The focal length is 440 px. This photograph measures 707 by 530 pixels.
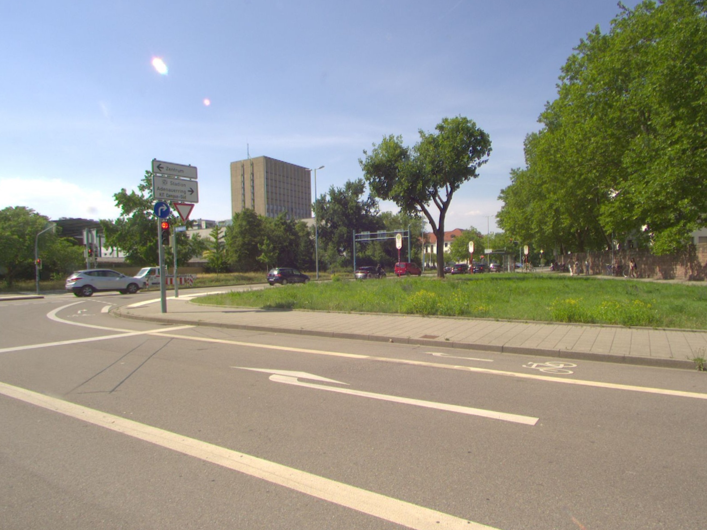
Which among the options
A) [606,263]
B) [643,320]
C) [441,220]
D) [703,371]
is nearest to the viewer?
[703,371]

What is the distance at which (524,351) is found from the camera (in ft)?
26.4

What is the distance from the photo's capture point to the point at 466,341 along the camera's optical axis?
8953mm

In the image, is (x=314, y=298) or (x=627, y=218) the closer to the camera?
(x=314, y=298)

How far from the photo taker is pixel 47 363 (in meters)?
7.70

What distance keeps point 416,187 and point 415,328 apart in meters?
18.9

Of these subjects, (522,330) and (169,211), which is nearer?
(522,330)

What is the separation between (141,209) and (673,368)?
62065mm

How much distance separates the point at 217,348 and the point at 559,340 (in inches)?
273

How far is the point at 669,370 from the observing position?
6.69 metres

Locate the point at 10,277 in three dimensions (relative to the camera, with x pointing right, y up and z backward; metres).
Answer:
(-35.40, -1.22, -46.23)

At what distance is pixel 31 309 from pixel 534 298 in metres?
20.0

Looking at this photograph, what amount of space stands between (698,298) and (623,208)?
19.5m

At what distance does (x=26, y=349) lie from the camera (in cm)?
918

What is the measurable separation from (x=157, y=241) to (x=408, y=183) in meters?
38.8

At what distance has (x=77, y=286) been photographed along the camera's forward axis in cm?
2750

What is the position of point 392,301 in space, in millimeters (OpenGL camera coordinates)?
(1396, -1257, -15451)

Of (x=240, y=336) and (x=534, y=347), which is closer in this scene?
(x=534, y=347)

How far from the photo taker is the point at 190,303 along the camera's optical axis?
736 inches

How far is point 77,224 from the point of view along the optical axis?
80983 millimetres

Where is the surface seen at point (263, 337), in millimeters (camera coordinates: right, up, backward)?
(-2184, -1688, -10647)

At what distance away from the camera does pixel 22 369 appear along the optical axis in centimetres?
714

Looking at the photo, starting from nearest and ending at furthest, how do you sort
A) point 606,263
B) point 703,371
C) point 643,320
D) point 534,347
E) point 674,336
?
point 703,371, point 534,347, point 674,336, point 643,320, point 606,263
